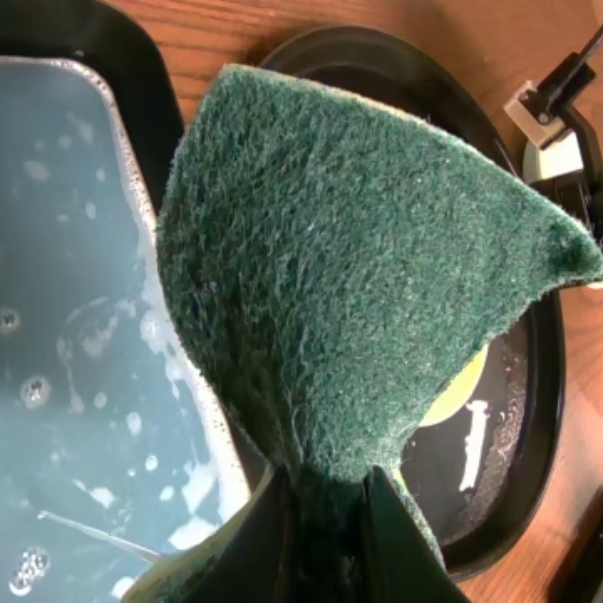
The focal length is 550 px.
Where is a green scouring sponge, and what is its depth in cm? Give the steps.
Pixel: (362, 250)
Endpoints: (181, 145), (442, 388)
Span in pixels = √((442 - 181)² + (388 - 145)²) = 357 px
Actual span ≈ 5.9 cm
Distance = focal length · actual span / span in pixels = 550 · 5.9 / 357 = 9.1 cm
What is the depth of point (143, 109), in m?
0.230
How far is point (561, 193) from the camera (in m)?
0.318
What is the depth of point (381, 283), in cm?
8.7
